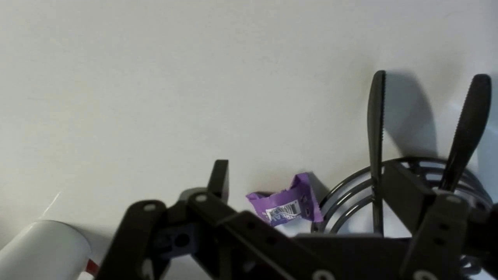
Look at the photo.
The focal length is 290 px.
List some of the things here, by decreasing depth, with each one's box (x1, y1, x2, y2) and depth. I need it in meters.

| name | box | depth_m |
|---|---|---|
| white cup | [0, 220, 91, 280] | 0.272 |
| purple candy wrapper | [246, 173, 323, 226] | 0.255 |
| black wire basket | [310, 157, 493, 275] | 0.246 |
| black plastic knife | [367, 70, 386, 236] | 0.214 |
| black plastic knife | [439, 74, 491, 192] | 0.195 |

